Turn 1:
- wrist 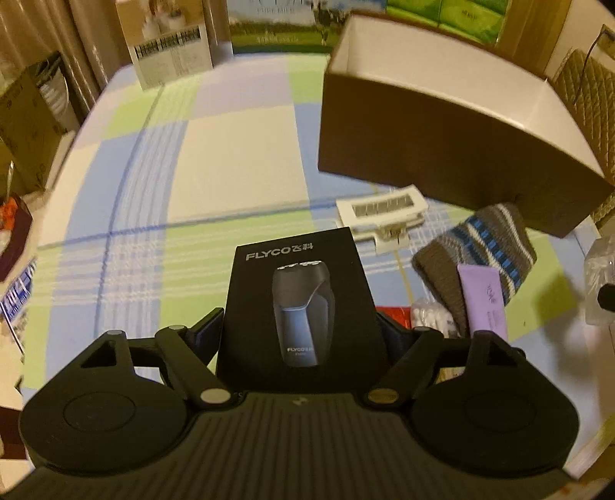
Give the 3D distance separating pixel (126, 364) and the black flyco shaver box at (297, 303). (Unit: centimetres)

7.9

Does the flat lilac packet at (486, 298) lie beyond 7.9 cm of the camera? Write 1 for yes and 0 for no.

1

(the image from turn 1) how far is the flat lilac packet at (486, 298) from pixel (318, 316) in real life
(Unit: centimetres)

15.7

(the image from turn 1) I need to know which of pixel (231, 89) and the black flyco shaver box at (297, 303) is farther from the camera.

pixel (231, 89)

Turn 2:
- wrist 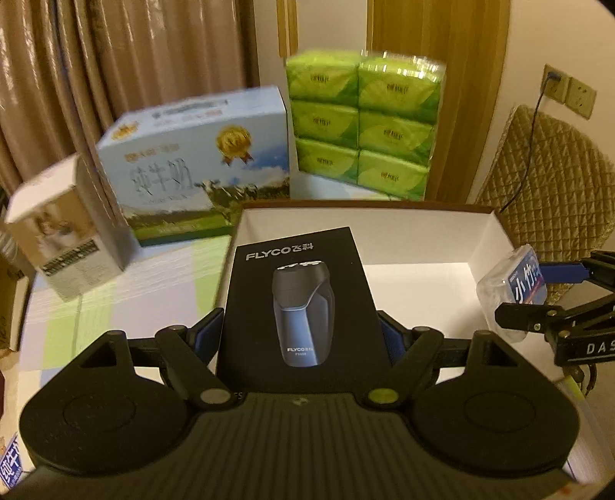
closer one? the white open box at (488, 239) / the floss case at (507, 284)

floss case

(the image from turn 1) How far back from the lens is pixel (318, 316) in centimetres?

12.4

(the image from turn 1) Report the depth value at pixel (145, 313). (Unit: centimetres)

22.2

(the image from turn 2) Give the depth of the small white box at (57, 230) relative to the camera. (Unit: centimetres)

29.5

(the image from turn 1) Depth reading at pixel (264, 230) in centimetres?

26.4

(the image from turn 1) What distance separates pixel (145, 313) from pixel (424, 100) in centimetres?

29.3

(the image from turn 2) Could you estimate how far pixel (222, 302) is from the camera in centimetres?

25.2

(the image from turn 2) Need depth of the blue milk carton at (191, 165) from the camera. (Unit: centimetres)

36.4

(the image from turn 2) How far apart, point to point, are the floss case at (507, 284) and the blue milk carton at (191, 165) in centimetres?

38.1

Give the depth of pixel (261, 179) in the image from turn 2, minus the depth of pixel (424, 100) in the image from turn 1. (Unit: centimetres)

21.1

